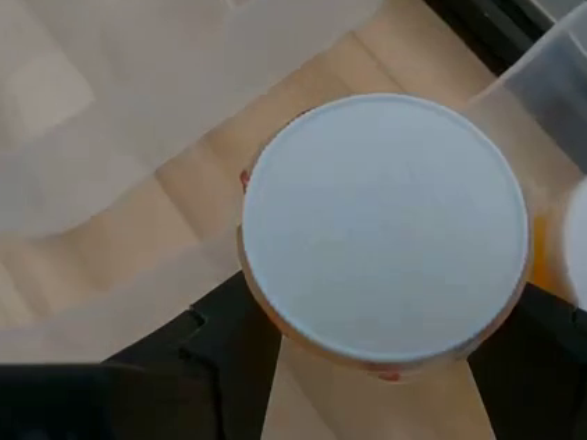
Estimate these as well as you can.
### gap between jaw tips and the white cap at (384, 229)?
0.043 metres.

